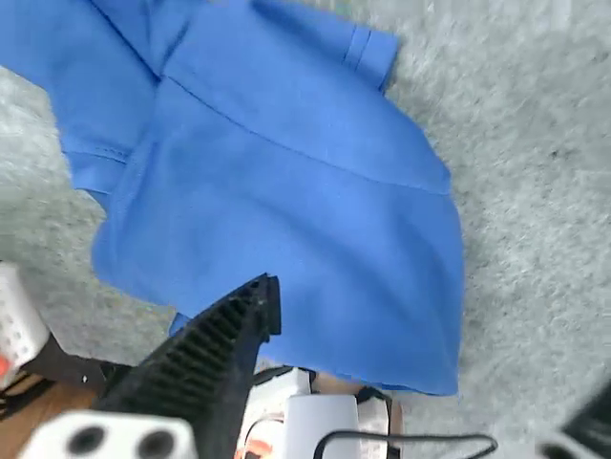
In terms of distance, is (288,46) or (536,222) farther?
(536,222)

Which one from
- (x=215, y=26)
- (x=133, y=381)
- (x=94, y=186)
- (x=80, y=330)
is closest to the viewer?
(x=133, y=381)

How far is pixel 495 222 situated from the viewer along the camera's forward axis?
0.21m

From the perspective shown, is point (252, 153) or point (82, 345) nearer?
point (252, 153)

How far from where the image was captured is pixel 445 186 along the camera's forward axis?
19.1cm

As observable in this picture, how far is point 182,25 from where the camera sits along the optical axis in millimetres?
173

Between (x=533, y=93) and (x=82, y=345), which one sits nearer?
(x=533, y=93)

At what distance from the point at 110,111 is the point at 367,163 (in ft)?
0.36

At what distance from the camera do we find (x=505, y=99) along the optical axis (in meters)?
0.19

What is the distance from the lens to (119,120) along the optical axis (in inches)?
7.25

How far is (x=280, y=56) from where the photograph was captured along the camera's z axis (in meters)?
0.17

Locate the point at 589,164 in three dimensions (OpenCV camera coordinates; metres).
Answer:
(0.132, -0.027, 0.199)

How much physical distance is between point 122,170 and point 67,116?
0.102 ft

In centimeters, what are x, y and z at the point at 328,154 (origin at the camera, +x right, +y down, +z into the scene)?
(1.2, -3.0, 18.5)

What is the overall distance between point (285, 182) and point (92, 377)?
19.7 cm

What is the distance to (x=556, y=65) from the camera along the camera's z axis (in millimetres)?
179

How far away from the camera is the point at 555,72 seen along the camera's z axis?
0.18m

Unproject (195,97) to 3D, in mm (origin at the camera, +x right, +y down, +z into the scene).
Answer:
(-42, -51, 175)

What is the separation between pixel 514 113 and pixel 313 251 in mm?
106

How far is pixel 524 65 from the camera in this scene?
0.18 m

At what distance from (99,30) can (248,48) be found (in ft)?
0.20

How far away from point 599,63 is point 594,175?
0.05m

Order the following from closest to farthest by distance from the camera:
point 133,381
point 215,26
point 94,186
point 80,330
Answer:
point 133,381 < point 215,26 < point 94,186 < point 80,330
